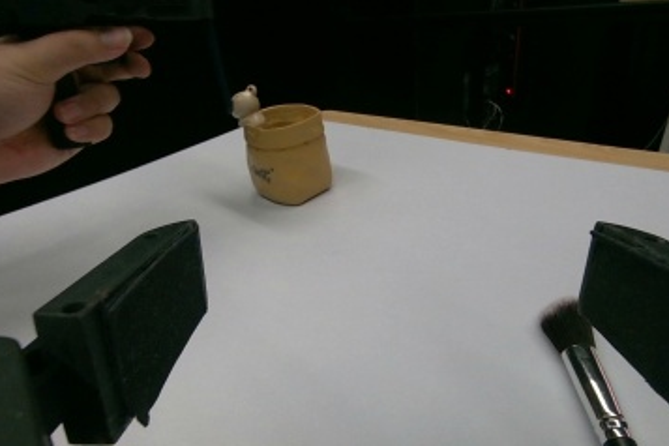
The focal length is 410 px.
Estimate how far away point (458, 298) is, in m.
0.25
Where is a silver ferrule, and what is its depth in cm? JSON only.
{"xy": [591, 385], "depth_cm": 17.4}
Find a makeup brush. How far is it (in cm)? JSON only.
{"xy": [566, 328], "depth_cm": 19.8}
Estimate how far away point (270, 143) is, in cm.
35.5
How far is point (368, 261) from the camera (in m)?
0.29
